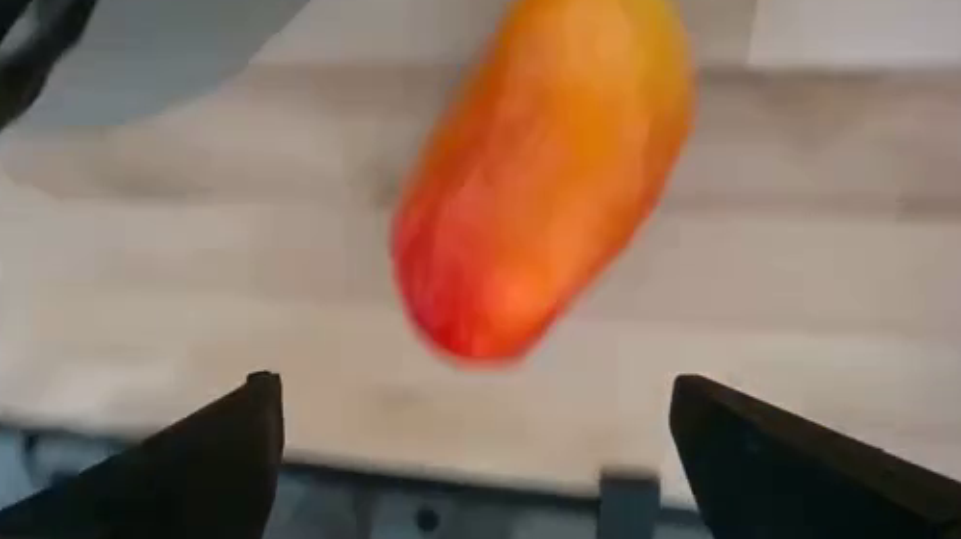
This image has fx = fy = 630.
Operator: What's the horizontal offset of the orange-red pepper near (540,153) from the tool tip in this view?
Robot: About 1.4 centimeters to the right.
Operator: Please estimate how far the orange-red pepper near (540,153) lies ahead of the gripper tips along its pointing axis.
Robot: 4.3 centimeters or so.
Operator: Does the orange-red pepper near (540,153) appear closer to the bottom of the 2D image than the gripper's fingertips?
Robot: No.
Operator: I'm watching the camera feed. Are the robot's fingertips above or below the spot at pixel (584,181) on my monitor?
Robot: The robot's fingertips appear below the spot at pixel (584,181) in the photo.
